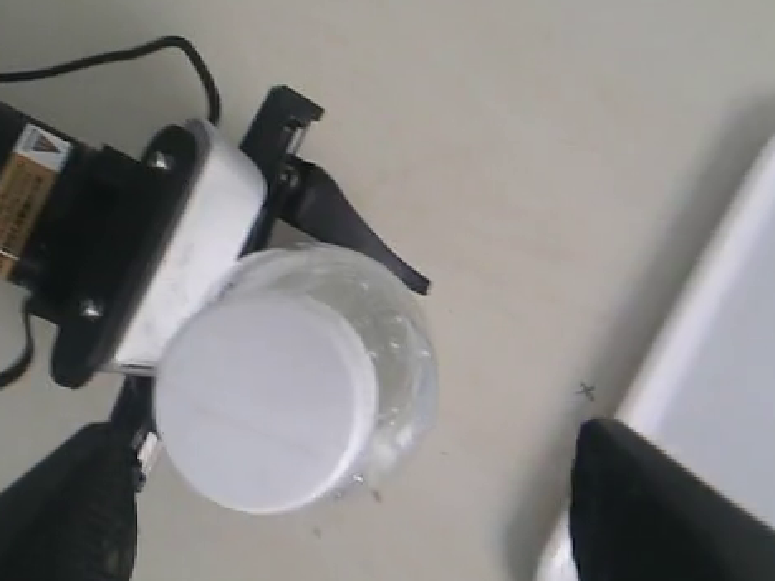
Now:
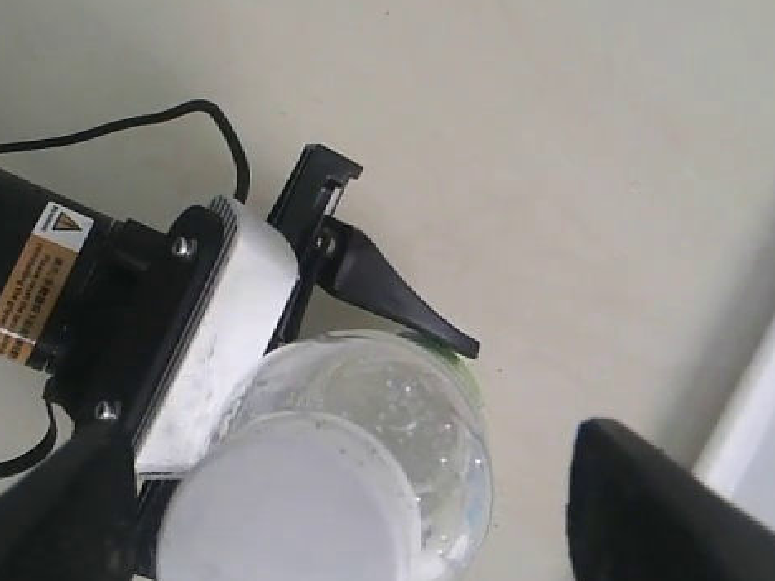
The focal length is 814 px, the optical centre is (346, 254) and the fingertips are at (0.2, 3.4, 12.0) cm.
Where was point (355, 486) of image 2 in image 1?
[321, 339]
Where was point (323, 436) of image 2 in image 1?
[296, 302]
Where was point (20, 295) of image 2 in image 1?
[3, 209]
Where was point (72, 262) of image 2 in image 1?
[51, 181]
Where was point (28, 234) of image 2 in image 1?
[10, 151]
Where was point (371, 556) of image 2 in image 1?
[334, 399]
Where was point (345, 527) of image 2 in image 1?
[312, 372]
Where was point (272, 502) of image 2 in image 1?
[251, 349]
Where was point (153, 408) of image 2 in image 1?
[133, 304]
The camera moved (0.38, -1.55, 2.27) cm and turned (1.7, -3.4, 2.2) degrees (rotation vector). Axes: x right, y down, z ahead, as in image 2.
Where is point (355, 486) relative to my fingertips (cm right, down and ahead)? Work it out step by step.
Match in image 1: (321, 339)
Lens distortion: small
Corrected for the turn = (321, 339) rotated by (-1.7, 3.4, -2.2) degrees = (373, 363)
Disparity in y = 363 − 486 = -123 px
Pixels from centre = 363 − 254 = 109 px
Depth = (focal length × move down − pixels from centre × move ahead) / disparity = (814 × (-1.55) − 109 × 2.27) / (-123) = (-1261.7 − 247.43) / (-123) = -1509.13 / (-123) = 12.3 cm
Right of the camera = (x − centre x) × depth / focal length = (355 − 346) × 12.3 / 814 = 0.1 cm
Down from the camera = (y − centre y) × depth / focal length = (486 − 254) × 12.3 / 814 = 3.5 cm
Offset = (right, down, depth) − fingertips = (0.1, 3.5, 12.3) − (0.2, 3.4, 12.0) = (-0.1, 0.1, 0.3) cm
Is that point where the fingertips would close? yes
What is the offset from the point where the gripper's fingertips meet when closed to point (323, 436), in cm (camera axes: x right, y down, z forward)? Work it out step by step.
Match in image 1: (296, 302)
Lens distortion: small
Corrected for the turn = (296, 302) rotated by (-1.7, 3.4, -2.2) degrees = (347, 327)
Disparity in y = 327 − 436 = -109 px
Pixels from centre = 327 − 254 = 73 px
Depth = (focal length × move down − pixels from centre × move ahead) / disparity = (814 × (-1.55) − 73 × 2.27) / (-109) = (-1261.7 − 165.71) / (-109) = -1427.41 / (-109) = 13.1 cm
Right of the camera = (x − centre x) × depth / focal length = (323 − 346) × 13.1 / 814 = -0.4 cm
Down from the camera = (y − centre y) × depth / focal length = (436 − 254) × 13.1 / 814 = 2.9 cm
Offset = (right, down, depth) − fingertips = (-0.4, 2.9, 13.1) − (0.2, 3.4, 12.0) = (-0.6, -0.5, 1.1) cm
Is that point where the fingertips would close? maybe
